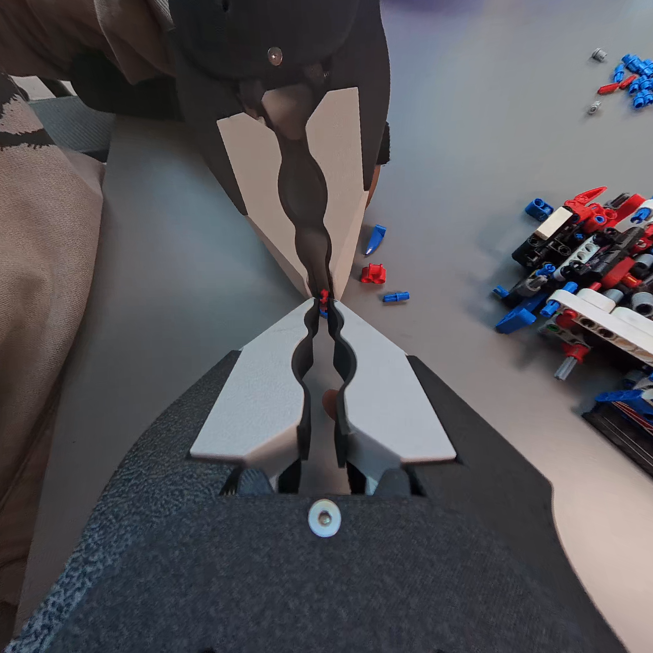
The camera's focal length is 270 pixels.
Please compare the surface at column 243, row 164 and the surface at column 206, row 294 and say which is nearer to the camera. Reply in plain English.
Checking the surface at column 243, row 164 against the surface at column 206, row 294, the one with less depth is the surface at column 243, row 164.
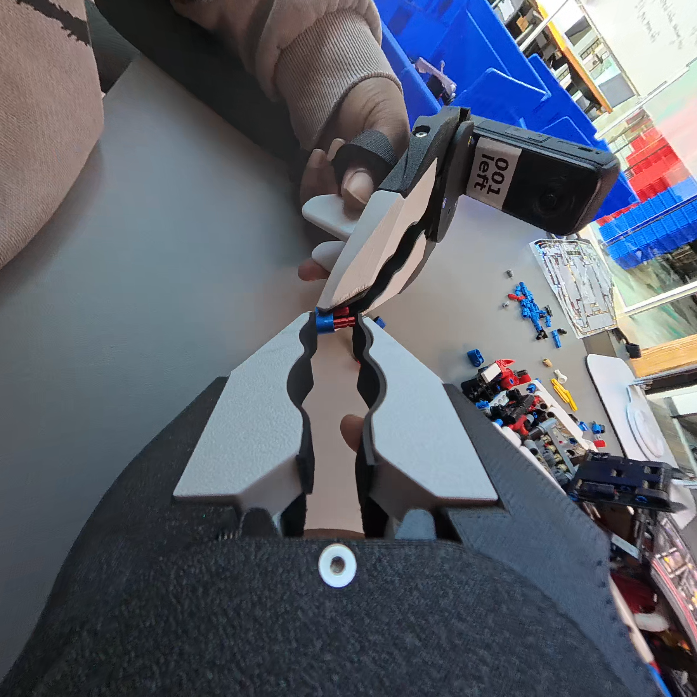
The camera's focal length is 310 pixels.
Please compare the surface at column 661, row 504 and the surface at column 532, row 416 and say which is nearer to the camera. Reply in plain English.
Checking the surface at column 661, row 504 against the surface at column 532, row 416, the one with less depth is the surface at column 661, row 504.
